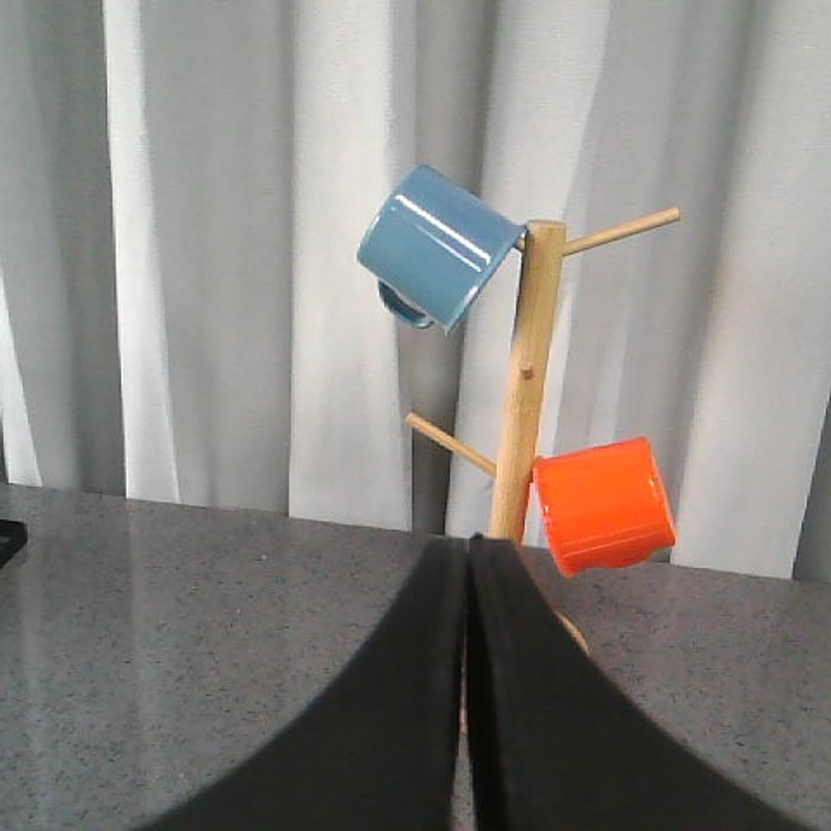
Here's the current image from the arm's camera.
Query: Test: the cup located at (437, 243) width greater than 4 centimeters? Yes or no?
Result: Yes
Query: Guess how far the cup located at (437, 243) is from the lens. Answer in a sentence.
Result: The estimated depth of the cup located at (437, 243) from the camera is 44.2 centimeters.
